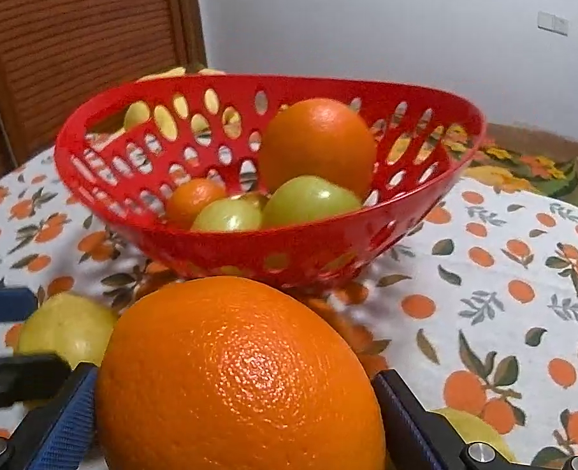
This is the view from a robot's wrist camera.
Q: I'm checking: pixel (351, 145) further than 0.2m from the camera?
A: yes
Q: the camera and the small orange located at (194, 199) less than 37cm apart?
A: yes
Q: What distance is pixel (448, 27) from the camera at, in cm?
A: 168.4cm
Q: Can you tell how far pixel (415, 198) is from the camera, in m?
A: 0.140m
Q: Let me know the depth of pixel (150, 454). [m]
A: 0.072m
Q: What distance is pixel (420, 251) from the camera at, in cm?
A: 26.6cm
